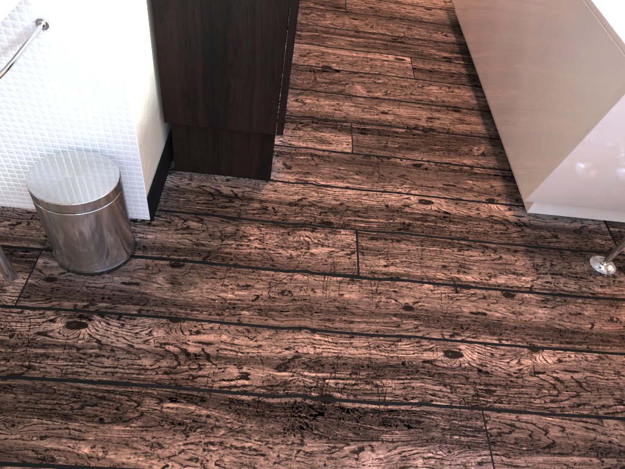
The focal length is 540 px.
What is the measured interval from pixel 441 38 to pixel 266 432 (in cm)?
230

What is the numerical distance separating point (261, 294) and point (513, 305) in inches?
29.6

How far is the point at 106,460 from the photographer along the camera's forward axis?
1186 mm

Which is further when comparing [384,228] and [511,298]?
[384,228]

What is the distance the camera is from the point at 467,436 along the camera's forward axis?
52.3 inches

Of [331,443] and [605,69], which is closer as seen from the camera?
[331,443]

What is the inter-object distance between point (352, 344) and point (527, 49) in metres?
1.21

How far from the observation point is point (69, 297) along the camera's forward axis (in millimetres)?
1436

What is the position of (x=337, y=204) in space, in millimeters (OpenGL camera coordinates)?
(85, 172, -1815)

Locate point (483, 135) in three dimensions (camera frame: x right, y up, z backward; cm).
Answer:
(70, 50, -222)

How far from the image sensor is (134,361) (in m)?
1.34

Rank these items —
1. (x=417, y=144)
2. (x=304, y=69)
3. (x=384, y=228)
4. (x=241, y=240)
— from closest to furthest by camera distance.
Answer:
(x=241, y=240) → (x=384, y=228) → (x=417, y=144) → (x=304, y=69)

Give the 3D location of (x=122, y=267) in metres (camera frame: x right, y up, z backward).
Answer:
(-0.54, -0.03, -1.52)

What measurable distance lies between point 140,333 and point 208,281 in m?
0.24

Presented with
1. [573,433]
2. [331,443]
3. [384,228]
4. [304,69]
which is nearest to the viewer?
[331,443]

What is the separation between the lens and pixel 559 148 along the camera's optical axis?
1.57 metres

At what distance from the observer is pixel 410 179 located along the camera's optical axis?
1961mm

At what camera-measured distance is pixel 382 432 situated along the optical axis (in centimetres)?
131

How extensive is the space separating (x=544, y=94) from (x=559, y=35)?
0.58 feet

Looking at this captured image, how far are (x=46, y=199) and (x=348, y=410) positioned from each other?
88cm

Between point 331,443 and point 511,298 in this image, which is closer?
point 331,443

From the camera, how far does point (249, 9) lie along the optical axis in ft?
4.51

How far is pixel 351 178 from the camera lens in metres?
1.92
